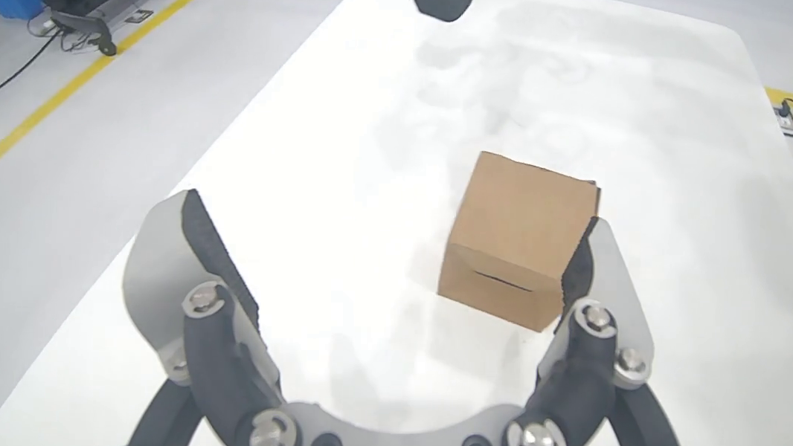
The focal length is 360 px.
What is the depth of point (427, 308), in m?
0.265
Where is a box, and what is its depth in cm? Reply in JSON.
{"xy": [524, 218], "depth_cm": 21.6}
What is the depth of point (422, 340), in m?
0.251
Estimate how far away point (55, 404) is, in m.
0.221
